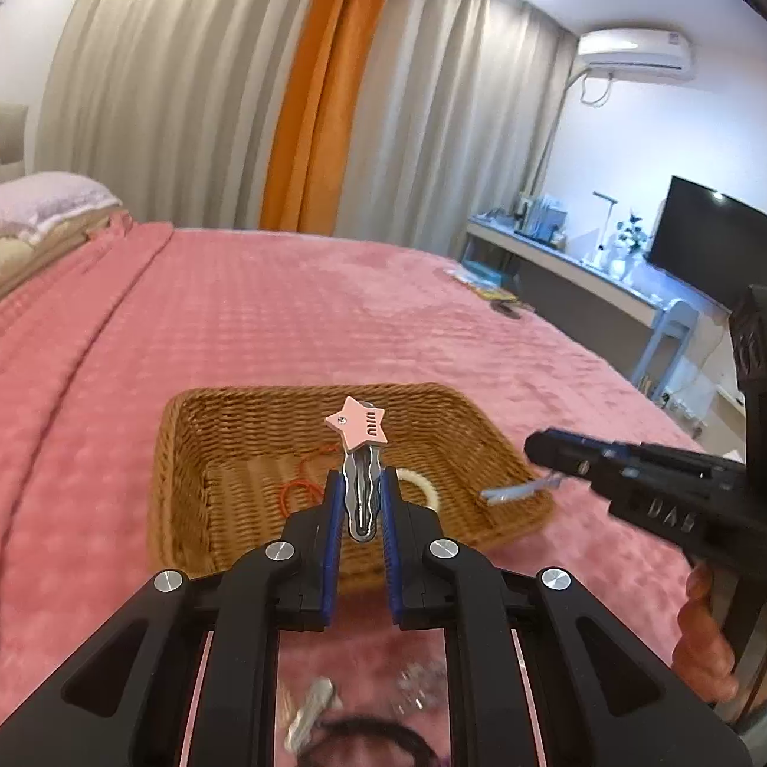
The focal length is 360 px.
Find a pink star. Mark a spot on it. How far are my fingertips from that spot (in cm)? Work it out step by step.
Where the fingertips would meet: at (362, 485), depth ≈ 13.1 cm
Pink star: at (360, 427), depth ≈ 13.3 cm
Ahead = object depth - fingertip depth = 13.3 - 13.1 = 0.2 cm
Right of the fingertips ≈ -0.1 cm
Down from the fingertips ≈ -2.1 cm
Straight-line distance = √(ahead² + right² + down²) = √(0.2² + (-0.1)² + (-2.1)²) = 2.1 cm
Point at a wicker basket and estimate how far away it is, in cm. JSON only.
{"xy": [223, 425], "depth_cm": 29.7}
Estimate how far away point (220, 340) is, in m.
0.481
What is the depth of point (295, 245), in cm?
109.6
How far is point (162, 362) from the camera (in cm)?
40.5
